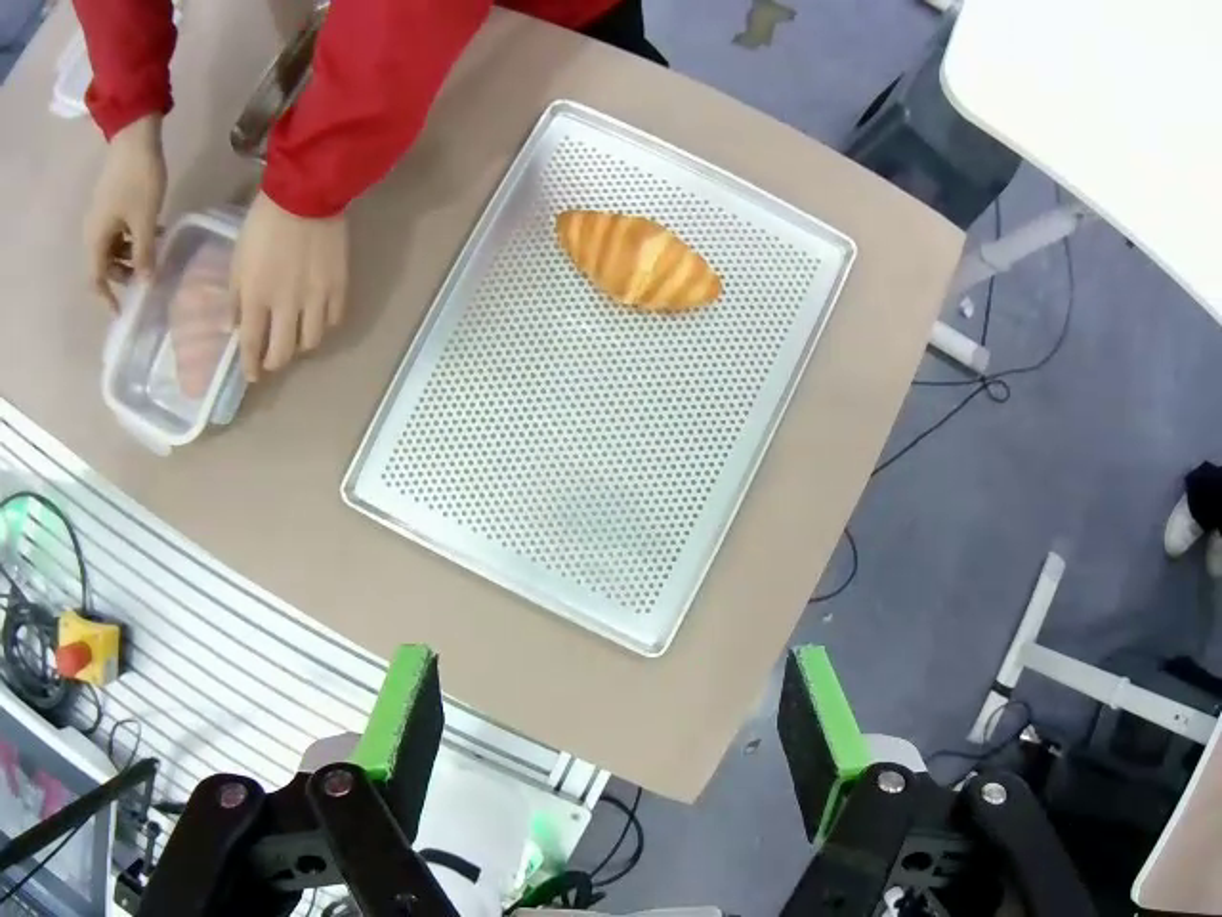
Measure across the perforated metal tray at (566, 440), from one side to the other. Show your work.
True size ~ 30.8 cm
Edge pixels: (440, 293), (761, 454)
Size in the image = sqrt((761 - 440)**2 + (454 - 293)**2) = 359 px
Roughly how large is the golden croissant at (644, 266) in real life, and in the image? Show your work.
True size ~ 14.2 cm
Edge pixels: (561, 216), (706, 303)
Size in the image = sqrt((706 - 561)**2 + (303 - 216)**2) = 169 px
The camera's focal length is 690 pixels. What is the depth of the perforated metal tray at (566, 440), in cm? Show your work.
Depth = focal length * true size / size in the image = 690 * 30.8 / 359 = 59.2 cm
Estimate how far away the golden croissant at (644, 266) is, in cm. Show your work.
Depth = focal length * true size / size in the image = 690 * 14.2 / 169 = 58.0 cm
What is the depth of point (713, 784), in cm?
147.5
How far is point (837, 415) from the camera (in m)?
0.584
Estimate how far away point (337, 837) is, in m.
0.083
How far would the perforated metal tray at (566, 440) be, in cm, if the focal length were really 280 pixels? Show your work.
Depth = focal length * true size / size in the image = 280 * 30.8 / 359 = 24.0 cm
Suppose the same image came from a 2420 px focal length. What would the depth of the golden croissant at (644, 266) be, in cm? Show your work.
Depth = focal length * true size / size in the image = 2420 * 14.2 / 169 = 203.3 cm
